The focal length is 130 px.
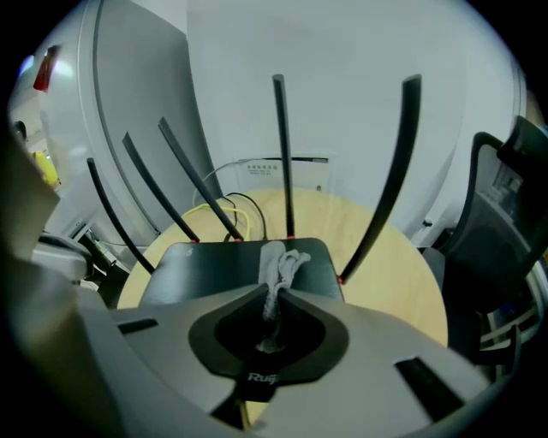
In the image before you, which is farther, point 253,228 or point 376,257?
point 253,228

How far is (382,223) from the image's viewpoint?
8.1 cm

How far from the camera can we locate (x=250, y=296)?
8.4 centimetres

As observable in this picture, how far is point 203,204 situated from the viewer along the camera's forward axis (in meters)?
0.340

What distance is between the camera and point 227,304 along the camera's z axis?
0.215 feet

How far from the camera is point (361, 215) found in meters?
0.272

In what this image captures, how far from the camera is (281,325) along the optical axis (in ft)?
0.321

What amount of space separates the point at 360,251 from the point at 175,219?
9.63 inches

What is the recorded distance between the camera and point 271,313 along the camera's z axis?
99 mm

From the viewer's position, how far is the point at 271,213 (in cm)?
30.8

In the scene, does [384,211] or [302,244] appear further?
[302,244]

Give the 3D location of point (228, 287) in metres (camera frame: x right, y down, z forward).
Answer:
(-0.051, 0.079, 0.131)

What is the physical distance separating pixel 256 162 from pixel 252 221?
0.732ft

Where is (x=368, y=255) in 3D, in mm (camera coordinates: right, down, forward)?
(164, 66, 190)

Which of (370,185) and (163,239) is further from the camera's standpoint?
(370,185)

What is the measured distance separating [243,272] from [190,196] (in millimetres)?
510

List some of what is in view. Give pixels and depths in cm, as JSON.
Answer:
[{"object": "cloth", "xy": [278, 261], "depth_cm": 12.2}, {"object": "router", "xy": [215, 266], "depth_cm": 15.2}]

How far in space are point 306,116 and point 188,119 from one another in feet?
1.744
